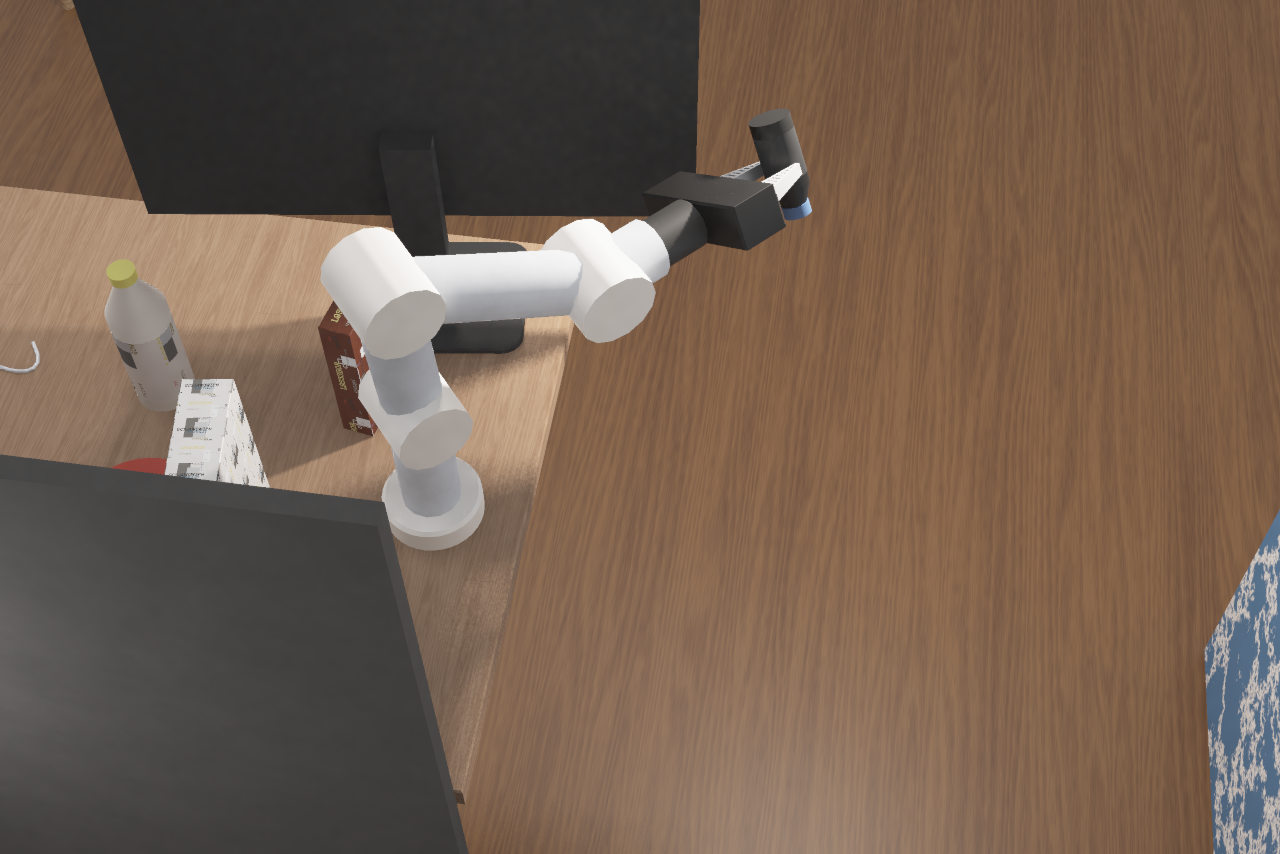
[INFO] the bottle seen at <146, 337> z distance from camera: 185 cm
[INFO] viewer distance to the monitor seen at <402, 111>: 179 cm
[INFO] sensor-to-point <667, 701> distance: 272 cm
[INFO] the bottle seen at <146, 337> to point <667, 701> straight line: 118 cm
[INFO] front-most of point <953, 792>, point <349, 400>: point <349, 400>
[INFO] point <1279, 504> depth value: 293 cm
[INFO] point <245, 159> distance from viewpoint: 186 cm
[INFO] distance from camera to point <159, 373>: 190 cm
